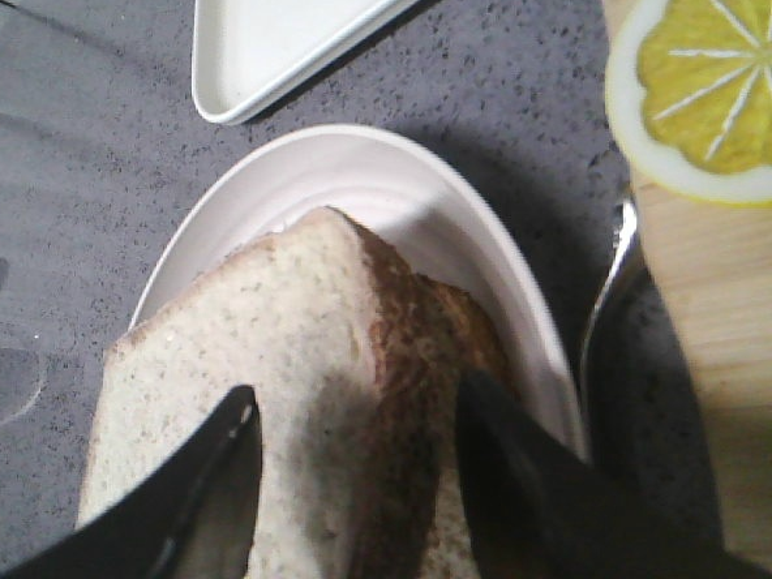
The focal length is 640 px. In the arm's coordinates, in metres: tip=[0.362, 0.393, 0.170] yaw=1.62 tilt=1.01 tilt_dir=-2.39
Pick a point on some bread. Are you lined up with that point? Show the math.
Bread: at (352, 347)
Where the gripper would land if it went straight down: (375, 427)
Offset right in the picture ≈ -0.006 m
Offset up in the picture ≈ 0.015 m
Picture right, in the arm's axes = (cos(yaw), sin(yaw)) = (cos(1.62), sin(1.62)) = (-0.049, 0.999)
Picture up, in the arm's axes = (-sin(yaw), cos(yaw)) = (-0.999, -0.049)
Move = offset right · picture right + offset up · picture up = -0.006 · (-0.049, 0.999) + 0.015 · (-0.999, -0.049) = (-0.015, -0.007) m
Target = tip + move = (0.362, 0.393) + (-0.015, -0.007) = (0.347, 0.386) m
Distance to move = √((-0.015)² + (-0.007)²) = 0.017 m
Lined up (within 0.02 m)? 0.017 < 0.02, so yes
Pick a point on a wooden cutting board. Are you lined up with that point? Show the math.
Wooden cutting board: at (710, 252)
Where the gripper would land if it went straight down: (375, 427)
Offset right in the picture ≈ 0.050 m
Offset up in the picture ≈ 0.030 m
Picture right, in the arm's axes = (cos(yaw), sin(yaw)) = (cos(1.62), sin(1.62)) = (-0.049, 0.999)
Picture up, in the arm's axes = (-sin(yaw), cos(yaw)) = (-0.999, -0.049)
Move = offset right · picture right + offset up · picture up = 0.050 · (-0.049, 0.999) + 0.030 · (-0.999, -0.049) = (-0.032, 0.048) m
Target = tip + move = (0.362, 0.393) + (-0.032, 0.048) = (0.330, 0.441) m
Distance to move = √((-0.032)² + 0.048²) = 0.058 m
Lined up (within 0.02 m)? 0.058 ≥ 0.02, so no
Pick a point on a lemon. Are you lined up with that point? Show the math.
Lemon: at (689, 67)
Where the gripper would land if it went straight down: (375, 427)
Offset right in the picture ≈ 0.054 m
Offset up in the picture ≈ 0.066 m
Picture right, in the arm's axes = (cos(yaw), sin(yaw)) = (cos(1.62), sin(1.62)) = (-0.049, 0.999)
Picture up, in the arm's axes = (-sin(yaw), cos(yaw)) = (-0.999, -0.049)
Move = offset right · picture right + offset up · picture up = 0.054 · (-0.049, 0.999) + 0.066 · (-0.999, -0.049) = (-0.069, 0.051) m
Target = tip + move = (0.362, 0.393) + (-0.069, 0.051) = (0.293, 0.444) m
Distance to move = √((-0.069)² + 0.051²) = 0.086 m
Lined up (within 0.02 m)? 0.086 ≥ 0.02, so no
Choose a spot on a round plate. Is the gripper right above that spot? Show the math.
Round plate: at (373, 174)
Where the gripper would land if it went straight down: (375, 427)
Offset right in the picture ≈ -0.032 m
Offset up in the picture ≈ 0.076 m
Picture right, in the arm's axes = (cos(yaw), sin(yaw)) = (cos(1.62), sin(1.62)) = (-0.049, 0.999)
Picture up, in the arm's axes = (-sin(yaw), cos(yaw)) = (-0.999, -0.049)
Move = offset right · picture right + offset up · picture up = -0.032 · (-0.049, 0.999) + 0.076 · (-0.999, -0.049) = (-0.074, -0.036) m
Target = tip + move = (0.362, 0.393) + (-0.074, -0.036) = (0.288, 0.357) m
Distance to move = √((-0.074)² + (-0.036)²) = 0.082 m
Lined up (within 0.02 m)? 0.082 ≥ 0.02, so no
